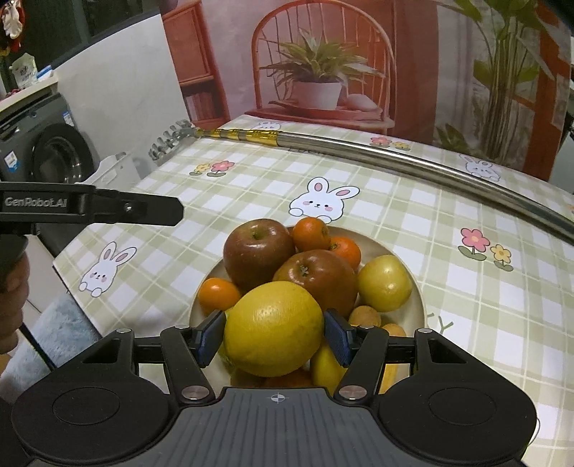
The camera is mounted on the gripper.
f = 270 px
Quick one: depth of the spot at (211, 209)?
about 372 mm
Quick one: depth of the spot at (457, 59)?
about 403 mm
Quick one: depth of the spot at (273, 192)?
about 380 mm
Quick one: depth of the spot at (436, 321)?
about 208 mm
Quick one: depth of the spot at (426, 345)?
about 75 mm
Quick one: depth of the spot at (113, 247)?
about 354 mm
